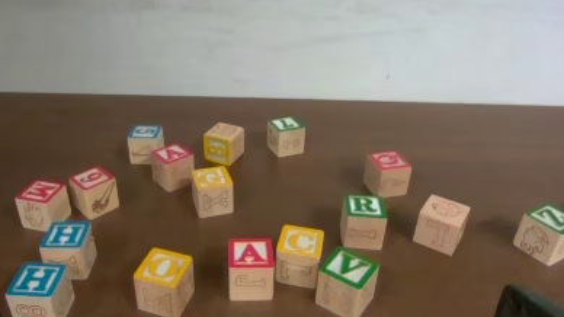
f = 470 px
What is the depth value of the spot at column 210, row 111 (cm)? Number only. 58.0
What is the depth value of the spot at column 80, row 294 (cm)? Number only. 31.4
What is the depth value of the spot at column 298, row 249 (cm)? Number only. 32.4
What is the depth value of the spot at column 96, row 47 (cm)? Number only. 58.3
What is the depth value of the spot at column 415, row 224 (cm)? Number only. 40.4
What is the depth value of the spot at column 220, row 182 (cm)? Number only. 38.9
